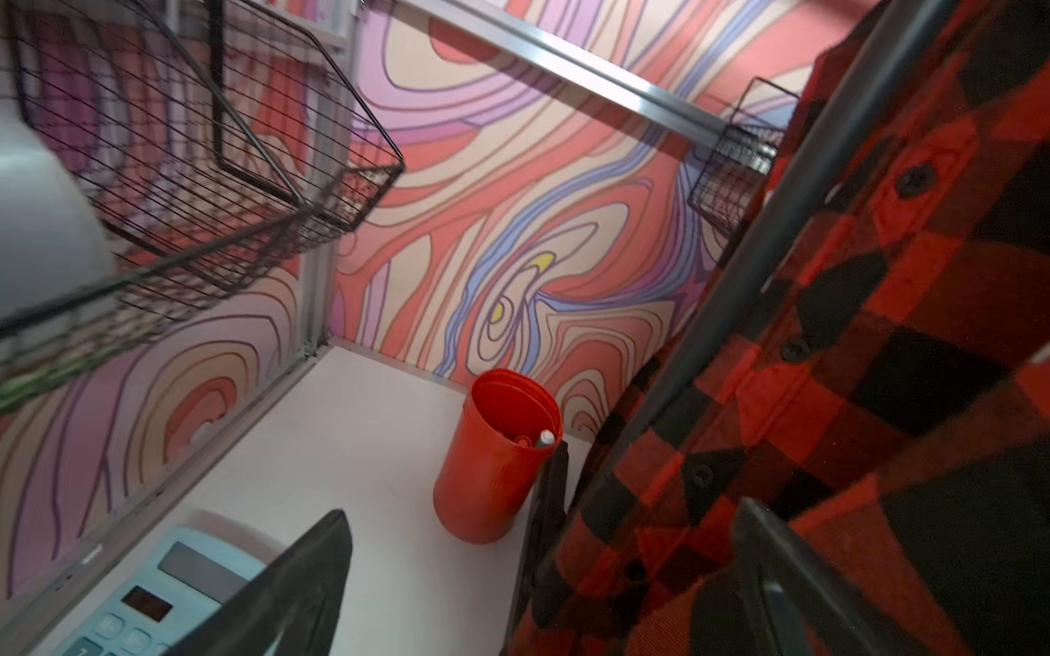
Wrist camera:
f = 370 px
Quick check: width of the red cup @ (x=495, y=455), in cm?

9.4

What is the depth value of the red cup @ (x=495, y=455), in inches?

13.9

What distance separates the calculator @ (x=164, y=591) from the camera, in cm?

27.0

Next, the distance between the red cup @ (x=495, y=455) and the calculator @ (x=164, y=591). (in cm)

26.0

